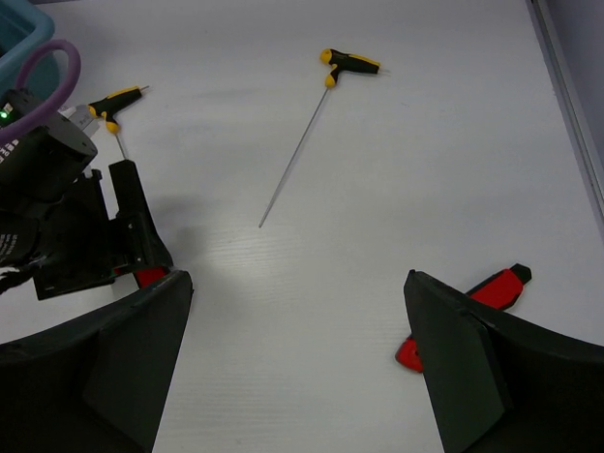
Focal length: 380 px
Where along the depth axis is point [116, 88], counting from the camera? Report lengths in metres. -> about 0.505 metres
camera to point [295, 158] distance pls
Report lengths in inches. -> about 17.5 inches
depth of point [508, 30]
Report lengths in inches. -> about 19.1 inches
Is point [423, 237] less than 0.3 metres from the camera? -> no
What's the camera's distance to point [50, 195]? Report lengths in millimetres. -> about 232 millimetres
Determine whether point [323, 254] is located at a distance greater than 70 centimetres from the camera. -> no
